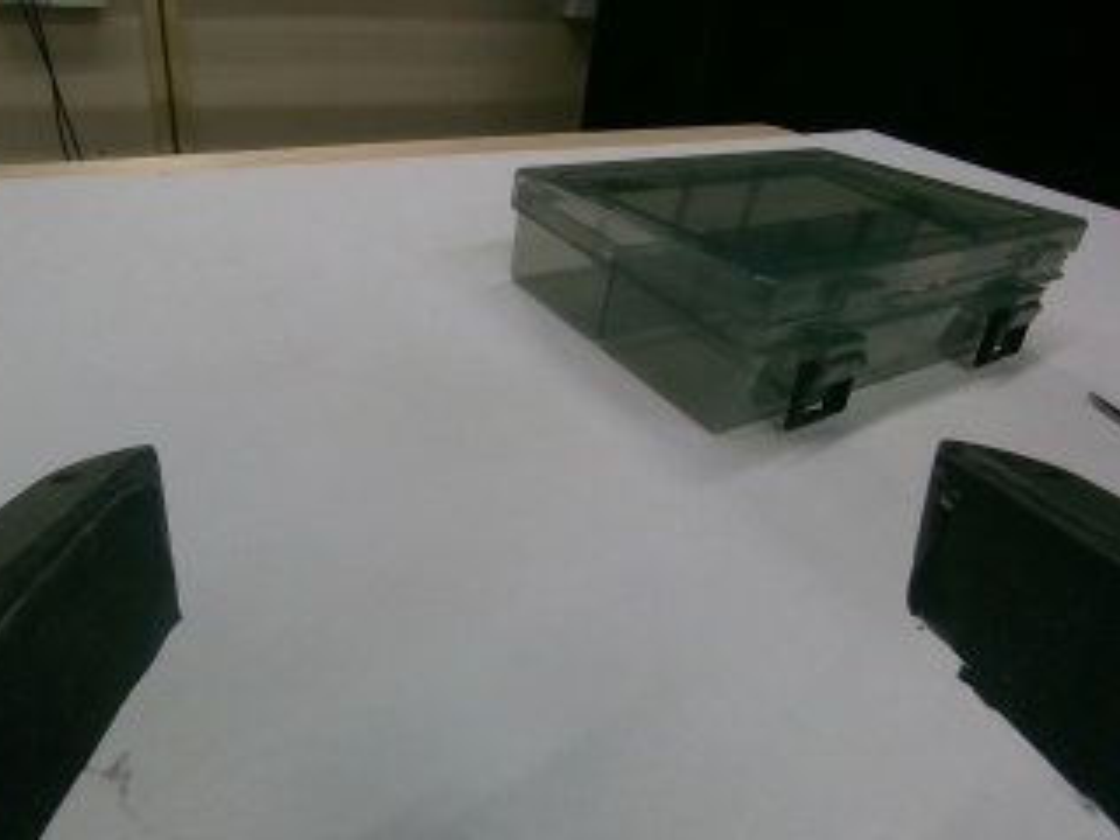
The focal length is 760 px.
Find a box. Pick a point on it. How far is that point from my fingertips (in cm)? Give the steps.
Where the fingertips would meet: at (530, 470), depth ≈ 11.4 cm
Box: at (778, 274), depth ≈ 22.8 cm
Ahead = object depth - fingertip depth = 22.8 - 11.4 = 11.4 cm
Right of the fingertips ≈ 8.4 cm
Down from the fingertips ≈ -5.1 cm
Distance = sqrt(ahead^2 + right^2 + down^2) = sqrt(11.4^2 + 8.4^2 + (-5.1)^2) = 15.1 cm
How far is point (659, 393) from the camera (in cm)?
26.7
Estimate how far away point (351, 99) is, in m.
1.616
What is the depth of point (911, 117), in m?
1.074
